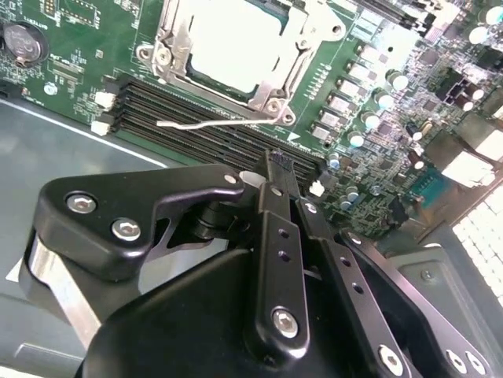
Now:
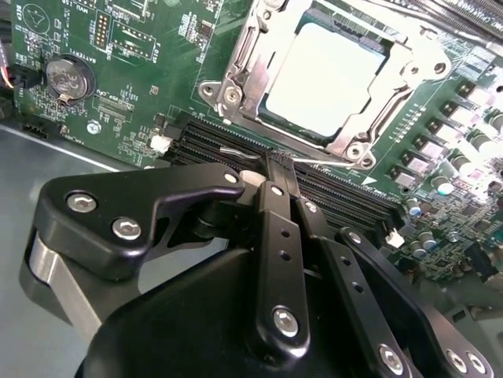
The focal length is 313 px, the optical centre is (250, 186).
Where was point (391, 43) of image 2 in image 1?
[289, 7]
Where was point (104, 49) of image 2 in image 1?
[53, 16]
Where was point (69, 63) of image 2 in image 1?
[22, 28]
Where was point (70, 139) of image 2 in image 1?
[31, 101]
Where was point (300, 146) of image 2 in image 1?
[227, 104]
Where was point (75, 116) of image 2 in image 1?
[34, 79]
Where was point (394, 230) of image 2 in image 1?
[316, 180]
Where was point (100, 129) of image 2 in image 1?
[56, 91]
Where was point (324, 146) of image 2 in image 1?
[247, 103]
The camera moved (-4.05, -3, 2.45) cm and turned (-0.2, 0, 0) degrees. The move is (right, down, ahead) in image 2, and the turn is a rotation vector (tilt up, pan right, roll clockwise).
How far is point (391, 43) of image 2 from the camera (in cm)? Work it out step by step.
Same point in image 1: (289, 7)
Lens distortion: small
Corrected for the turn = (289, 7) rotated by (0.2, 0, 0) degrees = (289, 6)
Shift in x = 289 - 391 = -102 px
Pixels from centre = 289 - 250 = 39 px
Depth = (focal length * move right - pixels from centre * move ahead) / shift = (313 * (-4.05) - 39 * 2.45) / (-102) = (-1267.65 - 95.55) / (-102) = -1363.2 / (-102) = 13.4 cm
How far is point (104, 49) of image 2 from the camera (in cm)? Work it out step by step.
Same point in image 1: (53, 16)
Lens distortion: small
Corrected for the turn = (53, 16) rotated by (0.2, 0, 0) degrees = (53, 15)
Shift in x = 53 - 104 = -51 px
Pixels from centre = 53 - 250 = -197 px
Depth = (focal length * move right - pixels from centre * move ahead) / shift = (313 * (-4.05) - (-197) * 2.45) / (-51) = (-1267.65 - (-482.65)) / (-51) = -785 / (-51) = 15.4 cm
